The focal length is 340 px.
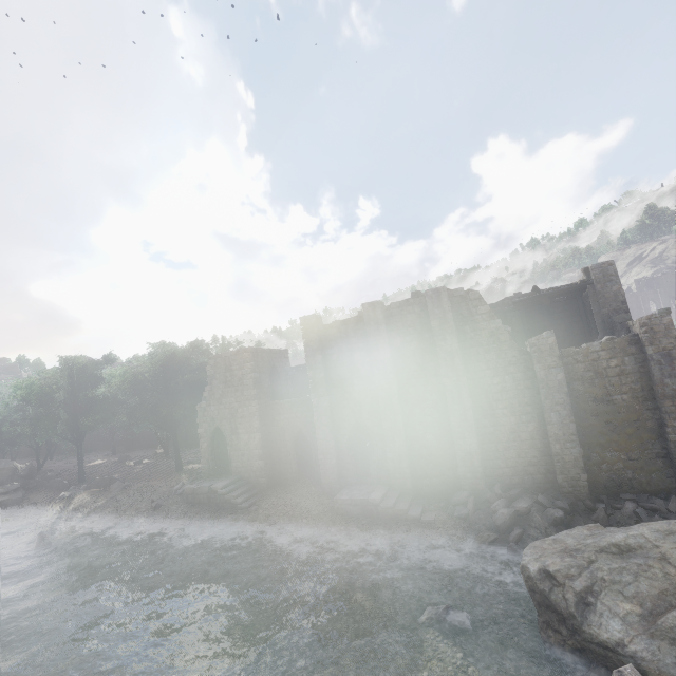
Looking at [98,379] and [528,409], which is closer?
[528,409]

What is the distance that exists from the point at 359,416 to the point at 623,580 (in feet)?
48.8

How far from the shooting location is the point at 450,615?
41.0 feet

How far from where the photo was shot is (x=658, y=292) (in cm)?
7962

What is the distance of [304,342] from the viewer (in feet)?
81.4

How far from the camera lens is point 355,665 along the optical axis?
11.2m

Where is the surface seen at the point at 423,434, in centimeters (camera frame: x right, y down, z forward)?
(537, 611, 2136)

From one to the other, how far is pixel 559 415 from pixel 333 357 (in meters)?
14.0

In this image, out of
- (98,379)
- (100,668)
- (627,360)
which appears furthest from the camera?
(98,379)

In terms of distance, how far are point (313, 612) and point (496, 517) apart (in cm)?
997

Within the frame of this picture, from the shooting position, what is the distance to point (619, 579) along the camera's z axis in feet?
34.1

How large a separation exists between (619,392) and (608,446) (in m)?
2.87

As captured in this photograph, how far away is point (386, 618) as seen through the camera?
13133 mm

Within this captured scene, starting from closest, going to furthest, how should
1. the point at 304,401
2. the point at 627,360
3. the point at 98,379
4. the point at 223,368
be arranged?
the point at 627,360 → the point at 304,401 → the point at 223,368 → the point at 98,379

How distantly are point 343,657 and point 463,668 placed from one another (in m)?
3.87

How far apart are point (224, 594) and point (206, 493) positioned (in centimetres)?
984

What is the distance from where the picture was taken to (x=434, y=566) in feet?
51.6

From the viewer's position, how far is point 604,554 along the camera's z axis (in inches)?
436

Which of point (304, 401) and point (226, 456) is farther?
point (226, 456)

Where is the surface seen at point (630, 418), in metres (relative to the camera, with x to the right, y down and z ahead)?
(14.99, 4.15, 17.34)

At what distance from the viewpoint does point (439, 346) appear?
2094cm

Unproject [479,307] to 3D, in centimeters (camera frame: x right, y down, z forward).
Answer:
(856, -183, 2052)
